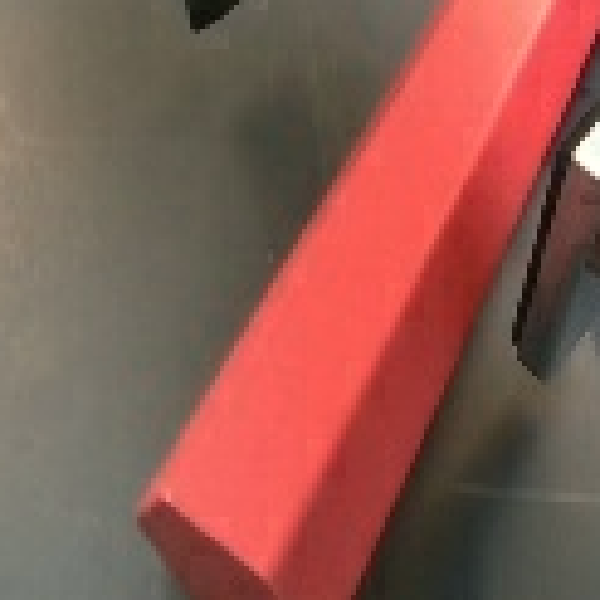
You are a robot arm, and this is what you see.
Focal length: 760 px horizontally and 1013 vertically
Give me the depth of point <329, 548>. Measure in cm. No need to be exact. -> I'd say 11 cm.
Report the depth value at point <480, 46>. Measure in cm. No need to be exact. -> 14 cm from the camera.
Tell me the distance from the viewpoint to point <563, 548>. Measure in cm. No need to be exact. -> 13 cm or so.
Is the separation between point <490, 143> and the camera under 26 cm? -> Yes.
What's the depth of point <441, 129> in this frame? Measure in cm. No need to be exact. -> 13 cm or so.
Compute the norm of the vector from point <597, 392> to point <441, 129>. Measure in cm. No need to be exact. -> ~5 cm
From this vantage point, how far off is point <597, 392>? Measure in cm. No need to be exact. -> Roughly 14 cm from the viewpoint.
